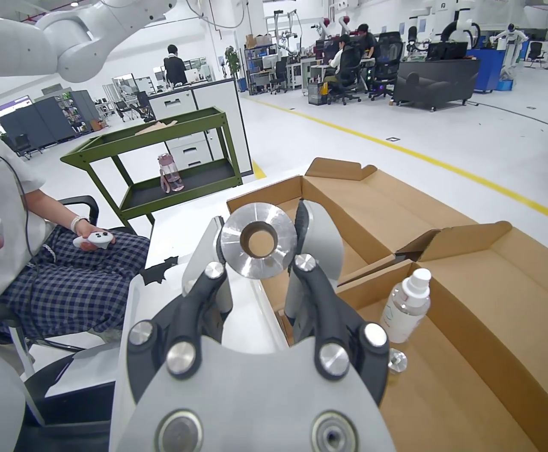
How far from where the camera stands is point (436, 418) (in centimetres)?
20.2

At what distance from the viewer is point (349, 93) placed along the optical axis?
4.126 m

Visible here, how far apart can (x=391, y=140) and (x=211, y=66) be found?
18.881ft

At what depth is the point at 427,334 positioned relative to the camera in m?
0.268

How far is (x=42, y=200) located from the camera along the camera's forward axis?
2.119 feet

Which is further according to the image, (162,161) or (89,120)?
(89,120)

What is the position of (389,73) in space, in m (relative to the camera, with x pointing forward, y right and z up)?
(3.596, 2.293, 2.700)

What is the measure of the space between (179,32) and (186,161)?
5.553 m

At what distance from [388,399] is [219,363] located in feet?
0.964

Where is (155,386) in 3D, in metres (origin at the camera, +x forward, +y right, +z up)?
(0.051, -0.029, -0.044)

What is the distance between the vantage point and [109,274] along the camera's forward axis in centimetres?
61.2

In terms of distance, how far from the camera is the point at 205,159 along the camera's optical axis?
2.182m

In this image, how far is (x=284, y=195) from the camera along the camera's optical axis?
0.561 meters

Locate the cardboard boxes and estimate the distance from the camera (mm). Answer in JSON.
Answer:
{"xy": [470, 325], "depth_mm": 222}

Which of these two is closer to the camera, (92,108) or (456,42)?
(456,42)

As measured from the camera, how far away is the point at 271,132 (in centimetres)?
317.2

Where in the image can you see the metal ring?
[260, 243]

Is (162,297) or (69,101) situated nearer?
(162,297)

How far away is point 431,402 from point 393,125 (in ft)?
10.476
